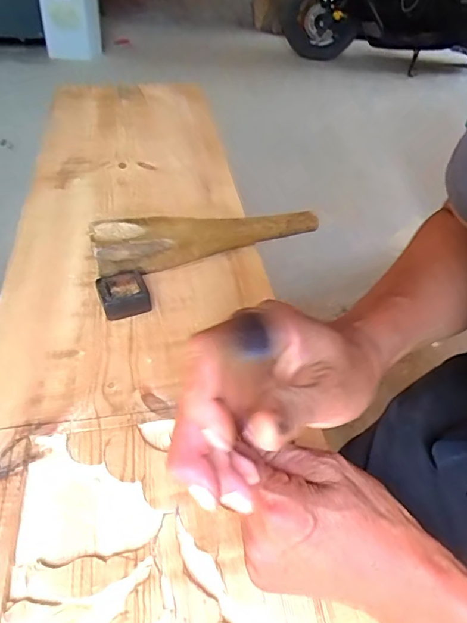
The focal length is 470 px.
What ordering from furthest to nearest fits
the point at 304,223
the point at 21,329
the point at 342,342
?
the point at 304,223 > the point at 21,329 > the point at 342,342

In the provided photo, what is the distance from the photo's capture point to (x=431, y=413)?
16.72 inches

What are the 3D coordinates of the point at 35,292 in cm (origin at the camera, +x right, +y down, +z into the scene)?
(-21.4, -2.1, 50.5)

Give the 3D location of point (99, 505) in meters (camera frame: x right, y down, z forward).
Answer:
(-0.102, 0.147, 0.355)

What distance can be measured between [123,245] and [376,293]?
0.290 meters

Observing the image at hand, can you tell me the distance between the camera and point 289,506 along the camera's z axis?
24.7 cm

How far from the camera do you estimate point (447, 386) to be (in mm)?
440

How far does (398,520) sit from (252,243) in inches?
15.05

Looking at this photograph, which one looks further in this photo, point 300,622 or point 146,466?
point 146,466

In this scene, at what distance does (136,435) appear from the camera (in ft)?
1.300

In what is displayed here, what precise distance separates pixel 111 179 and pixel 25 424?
0.428m

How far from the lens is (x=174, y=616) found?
0.303 m

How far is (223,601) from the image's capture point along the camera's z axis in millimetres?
310

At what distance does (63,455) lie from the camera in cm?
38.1

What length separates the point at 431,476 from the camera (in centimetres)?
39.0

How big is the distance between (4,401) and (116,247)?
0.193 m

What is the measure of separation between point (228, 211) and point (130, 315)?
9.14 inches

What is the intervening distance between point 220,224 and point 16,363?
10.53 inches

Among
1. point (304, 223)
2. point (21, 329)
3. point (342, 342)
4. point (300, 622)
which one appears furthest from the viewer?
point (304, 223)

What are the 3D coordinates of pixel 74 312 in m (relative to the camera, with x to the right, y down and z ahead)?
(-0.170, 0.002, 0.498)

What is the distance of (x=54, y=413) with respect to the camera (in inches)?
16.05

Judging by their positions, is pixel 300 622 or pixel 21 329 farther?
pixel 21 329

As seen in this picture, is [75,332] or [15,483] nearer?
[15,483]
